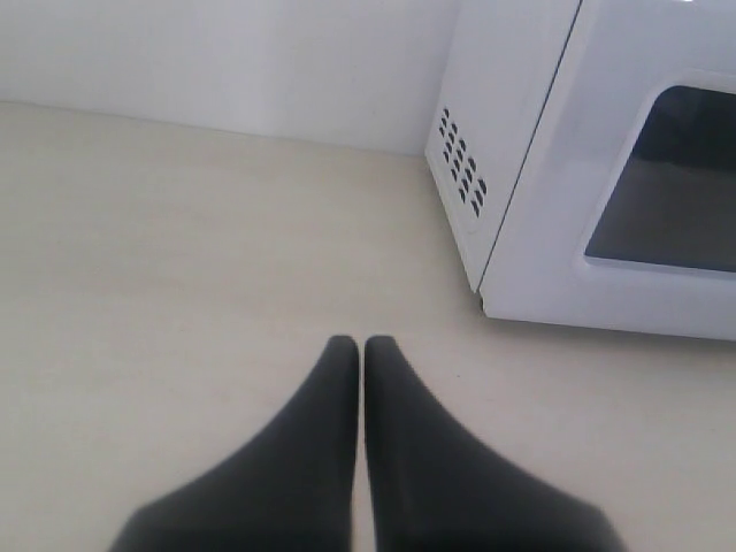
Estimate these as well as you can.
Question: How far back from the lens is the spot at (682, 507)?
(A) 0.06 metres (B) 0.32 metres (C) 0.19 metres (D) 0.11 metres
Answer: B

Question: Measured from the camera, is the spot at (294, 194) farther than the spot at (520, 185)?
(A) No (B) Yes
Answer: B

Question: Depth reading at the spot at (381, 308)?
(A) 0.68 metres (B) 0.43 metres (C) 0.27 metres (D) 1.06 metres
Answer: B

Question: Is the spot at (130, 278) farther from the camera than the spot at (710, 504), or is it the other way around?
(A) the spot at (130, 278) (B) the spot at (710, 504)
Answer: A

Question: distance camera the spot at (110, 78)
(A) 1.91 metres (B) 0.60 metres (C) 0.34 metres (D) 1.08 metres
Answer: B

